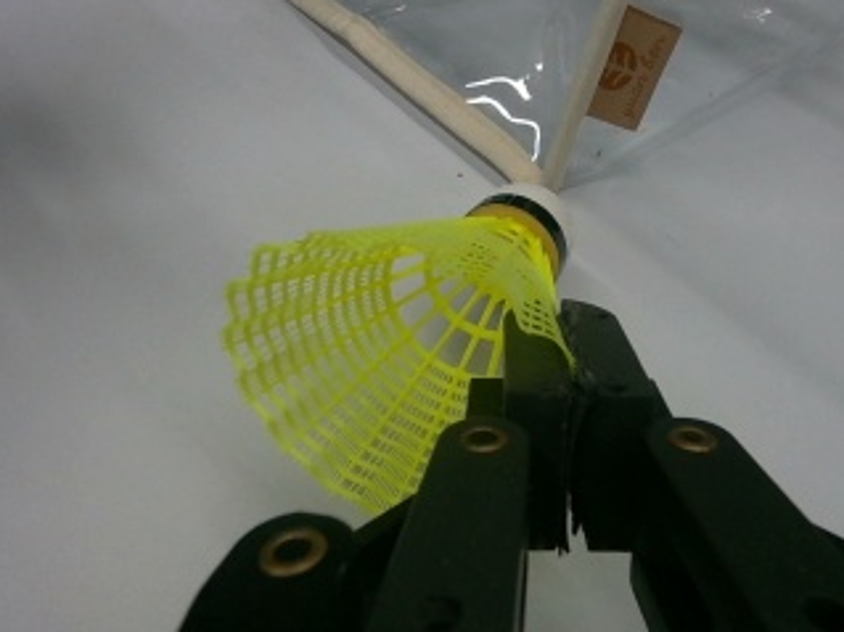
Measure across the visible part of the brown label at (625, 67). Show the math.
Actual size ≈ 1.6 cm
Opposite edges: (607, 59), (657, 82)
Apparent size = √((657 - 607)² + (82 - 59)²) = 55 px
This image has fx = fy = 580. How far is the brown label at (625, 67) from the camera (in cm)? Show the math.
Distance = focal length · actual size / apparent size = 580 · 1.6 / 55 = 16.9 cm
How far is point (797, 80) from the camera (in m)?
0.24
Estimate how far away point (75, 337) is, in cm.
14.3
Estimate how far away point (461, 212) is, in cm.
17.8
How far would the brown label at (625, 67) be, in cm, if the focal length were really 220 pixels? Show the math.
Distance = focal length · actual size / apparent size = 220 · 1.6 / 55 = 6.4 cm
